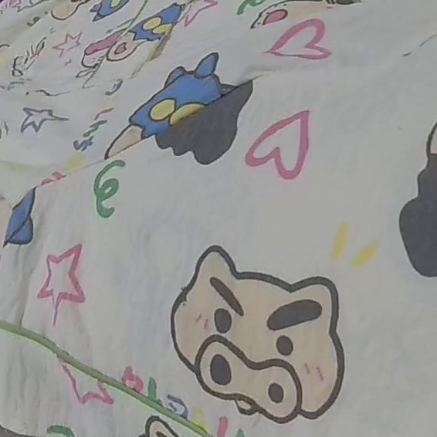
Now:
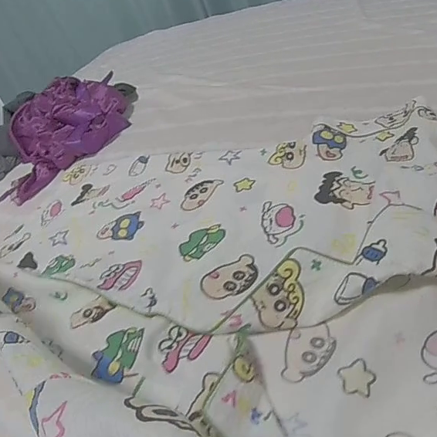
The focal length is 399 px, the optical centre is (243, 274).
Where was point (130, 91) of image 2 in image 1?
out of view
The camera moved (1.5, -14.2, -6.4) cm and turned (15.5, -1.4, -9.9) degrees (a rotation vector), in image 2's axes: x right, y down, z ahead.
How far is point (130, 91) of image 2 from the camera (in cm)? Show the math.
Match in image 1: out of view, so can't triangulate
Estimated depth ≈ 78.7 cm
